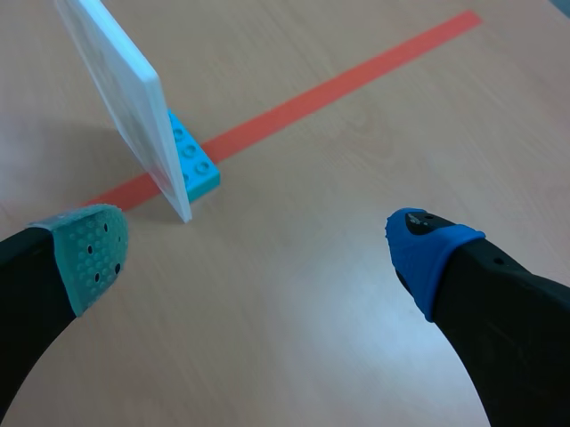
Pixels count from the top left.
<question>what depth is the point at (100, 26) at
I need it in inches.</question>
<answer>4.8 in</answer>
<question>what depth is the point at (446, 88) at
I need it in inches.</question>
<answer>12.7 in</answer>
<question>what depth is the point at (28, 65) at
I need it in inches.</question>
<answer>10.9 in</answer>
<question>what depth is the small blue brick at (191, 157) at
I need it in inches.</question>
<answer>9.6 in</answer>
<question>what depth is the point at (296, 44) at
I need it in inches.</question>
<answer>12.5 in</answer>
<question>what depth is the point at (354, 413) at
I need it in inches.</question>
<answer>8.5 in</answer>
